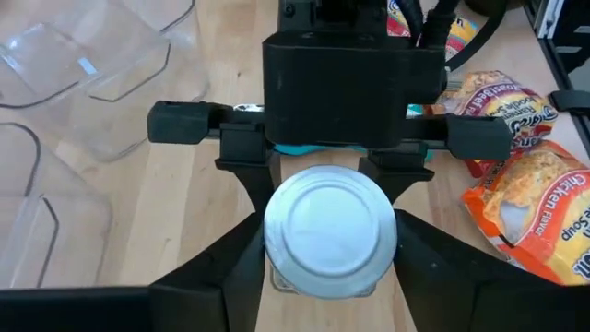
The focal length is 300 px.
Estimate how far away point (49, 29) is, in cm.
36.2
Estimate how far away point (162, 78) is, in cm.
29.1
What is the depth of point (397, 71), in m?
0.09
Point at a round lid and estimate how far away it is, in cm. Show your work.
Pixel: (330, 233)
Endpoints: (330, 165), (330, 298)
Size in the image = 298 − 165 = 133 px
Real size ≈ 4.0 cm
Distance from the camera = focal length × real size / size in the image = 300 × 4.0 / 133 = 9.0 cm
